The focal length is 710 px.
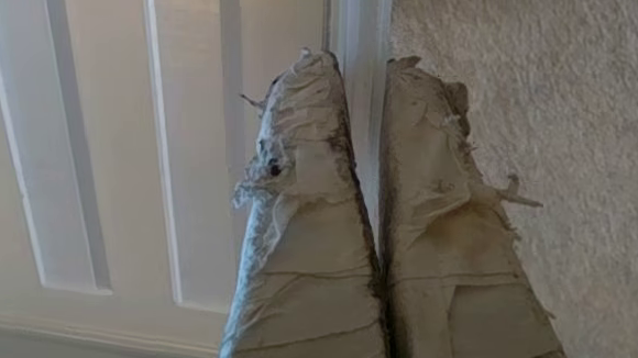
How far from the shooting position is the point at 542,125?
16.13 inches

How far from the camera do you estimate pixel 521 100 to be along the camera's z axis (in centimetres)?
40.7

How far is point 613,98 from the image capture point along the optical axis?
0.39 meters

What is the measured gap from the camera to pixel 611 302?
0.45m

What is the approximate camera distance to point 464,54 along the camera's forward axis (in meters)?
0.41

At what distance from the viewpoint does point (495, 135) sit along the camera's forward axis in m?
0.42

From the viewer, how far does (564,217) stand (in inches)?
16.94

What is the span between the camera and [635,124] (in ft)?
1.28

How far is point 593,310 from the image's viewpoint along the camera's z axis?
0.45 metres
